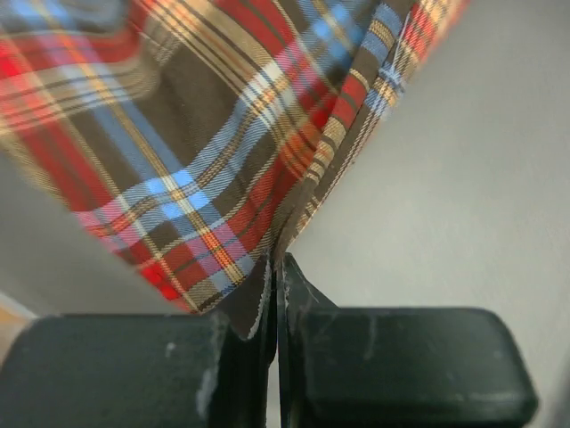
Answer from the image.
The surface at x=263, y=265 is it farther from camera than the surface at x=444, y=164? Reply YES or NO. NO
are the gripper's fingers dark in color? Yes, both fingers are black or very dark.
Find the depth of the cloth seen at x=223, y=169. 34 cm
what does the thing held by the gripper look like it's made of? Woven fabric
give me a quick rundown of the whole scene Two dark gripper fingers at the bottom are pinched together on a piece of plaid fabric in red, blue, dark brown and tan. The fabric spreads up and to the left, over a plain grey surface. Parts of the view are blurry.
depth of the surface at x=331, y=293 31 cm
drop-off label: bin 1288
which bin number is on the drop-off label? Bin 1288
